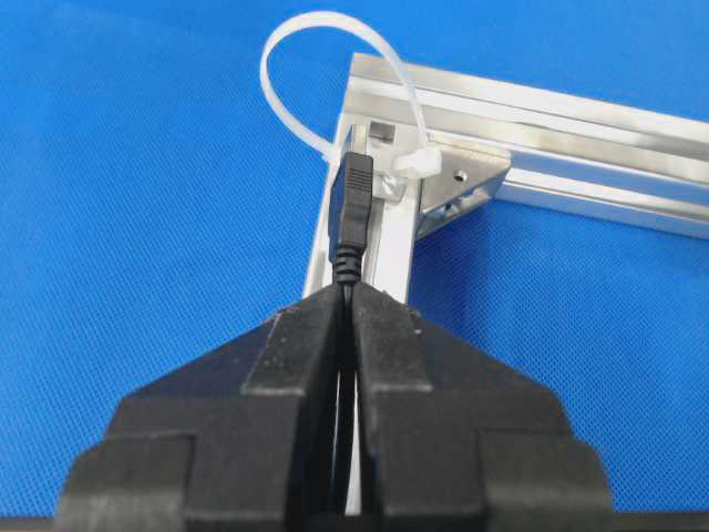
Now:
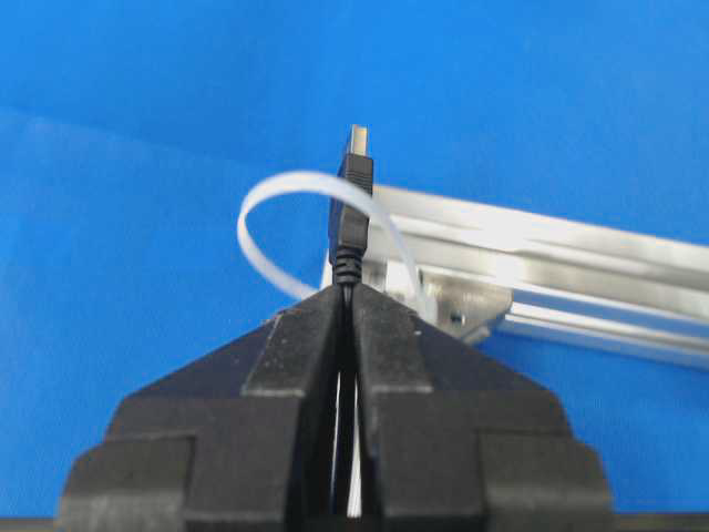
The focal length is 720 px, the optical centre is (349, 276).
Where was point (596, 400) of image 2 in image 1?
[590, 263]
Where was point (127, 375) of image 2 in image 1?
[153, 230]
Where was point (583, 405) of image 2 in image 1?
[577, 266]
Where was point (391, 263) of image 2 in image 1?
[399, 126]
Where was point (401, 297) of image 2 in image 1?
[409, 156]
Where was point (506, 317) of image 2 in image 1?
[506, 182]
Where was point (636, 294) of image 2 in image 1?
[629, 159]
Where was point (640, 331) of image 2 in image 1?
[633, 198]
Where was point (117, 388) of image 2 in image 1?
[144, 241]
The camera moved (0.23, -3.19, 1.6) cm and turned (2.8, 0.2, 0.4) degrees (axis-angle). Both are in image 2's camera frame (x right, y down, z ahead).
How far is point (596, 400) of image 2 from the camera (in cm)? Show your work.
In image 1: (590, 263)
Lens distortion: small
Corrected for the turn = (590, 263) rotated by (-2.8, -0.2, -0.4) degrees = (587, 297)
Disparity in y = 297 - 400 = -103 px
Pixels from centre = 297 - 276 = 21 px
Depth = (focal length * move down - pixels from centre * move ahead) / disparity = (720 * (-3.19) - 21 * 1.6) / (-103) = (-2296.8 - 33.6) / (-103) = -2330.4 / (-103) = 22.6 cm
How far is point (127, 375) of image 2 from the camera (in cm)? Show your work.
In image 1: (153, 230)
Lens distortion: small
Corrected for the turn = (153, 230) rotated by (-2.8, -0.2, -0.4) degrees = (150, 267)
Disparity in y = 267 - 375 = -108 px
Pixels from centre = 267 - 276 = -9 px
Depth = (focal length * move down - pixels from centre * move ahead) / disparity = (720 * (-3.19) - (-9) * 1.6) / (-108) = (-2296.8 - (-14.4)) / (-108) = -2282.4 / (-108) = 21.1 cm
